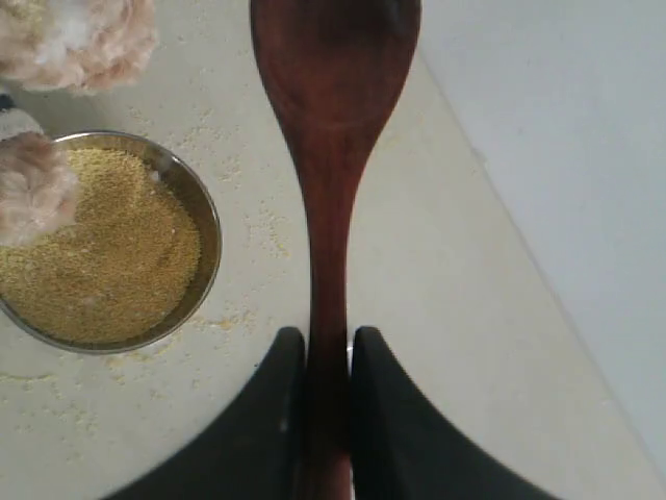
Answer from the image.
Compute the depth of point (433, 441) in camera coordinates.
A: 7.3 cm
B: 15.7 cm
Answer: A
need distance point (87, 419) to point (233, 136)
A: 45.7 cm
B: 23.9 cm
Answer: B
Depth of point (594, 427) from the viewer?
A: 13.1 cm
B: 21.9 cm
C: 61.9 cm
D: 36.8 cm
Answer: C
Please identify which of point (95, 468) and point (419, 477) is nearest the camera.
A: point (95, 468)
B: point (419, 477)
Answer: B
depth from camera for point (233, 136)
A: 43.5 cm
B: 28.7 cm
Answer: A
How far from the camera would you say point (655, 33) is?
A: 77.6 cm
B: 39.9 cm
Answer: B
Could you work out the distance between point (594, 427) and point (95, 468)?
A: 17.2 cm
B: 30.7 cm
C: 98.5 cm
D: 55.0 cm
Answer: D
Compute the depth of point (87, 419) in camera coordinates.
A: 18.2 cm
B: 35.6 cm
C: 9.3 cm
Answer: B
